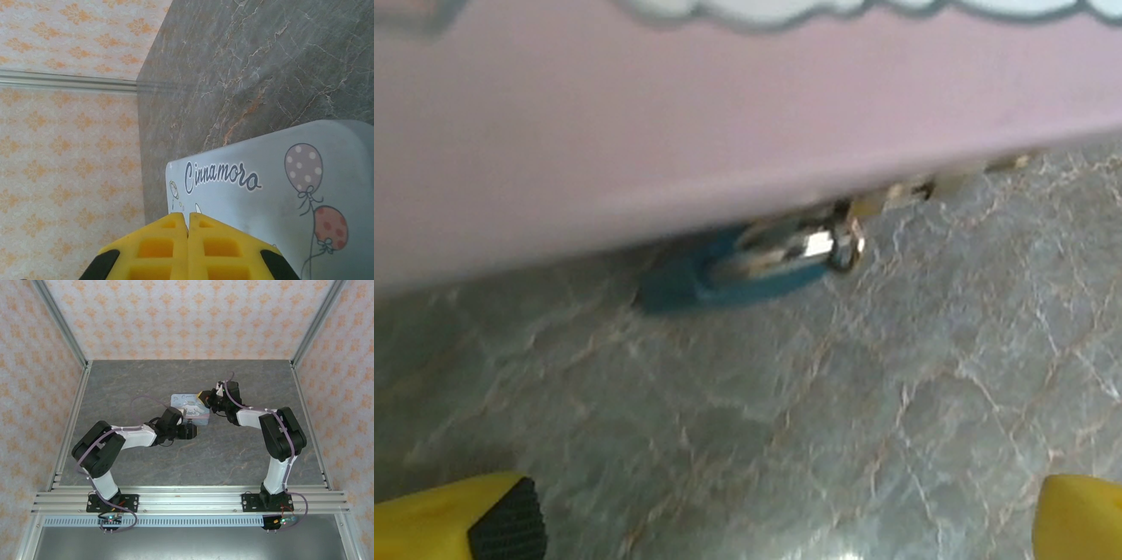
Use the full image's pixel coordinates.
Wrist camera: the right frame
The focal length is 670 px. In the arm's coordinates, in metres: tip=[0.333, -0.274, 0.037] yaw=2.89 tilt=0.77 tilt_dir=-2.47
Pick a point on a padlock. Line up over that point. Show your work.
Padlock: at (725, 272)
Where the gripper would land: (715, 477)
Error right in the image ≈ -0.013 m
Error up in the image ≈ 0.032 m
Image right, in the arm's axes = (cos(yaw), sin(yaw)) = (cos(2.89), sin(2.89)) = (-0.969, 0.249)
Image up, in the arm's axes = (-sin(yaw), cos(yaw)) = (-0.249, -0.969)
Move = error right * image right + error up * image up = -0.013 * (-0.969, 0.249) + 0.032 * (-0.249, -0.969) = (0.005, -0.034) m
Goal = tip + move = (0.333, -0.274) + (0.005, -0.034) = (0.338, -0.308) m
Length of the move = sqrt(0.005^2 + (-0.034)^2) = 0.034 m
Lined up already (within 0.02 m)? 0.034 >= 0.02, so no
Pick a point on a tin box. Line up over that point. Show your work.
Tin box: at (752, 104)
Where the gripper would land: (715, 477)
Error right in the image ≈ -0.030 m (measured in the arm's xy plane; from this camera angle, the point appears right of the landing spot)
Error up in the image ≈ 0.037 m
Image right, in the arm's axes = (cos(yaw), sin(yaw)) = (cos(2.89), sin(2.89)) = (-0.969, 0.249)
Image up, in the arm's axes = (-sin(yaw), cos(yaw)) = (-0.249, -0.969)
Move = error right * image right + error up * image up = -0.030 * (-0.969, 0.249) + 0.037 * (-0.249, -0.969) = (0.020, -0.043) m
Goal = tip + move = (0.333, -0.274) + (0.020, -0.043) = (0.353, -0.317) m
Length of the move = sqrt(0.020^2 + (-0.043)^2) = 0.047 m
Lined up already (within 0.02 m)? 0.047 >= 0.02, so no
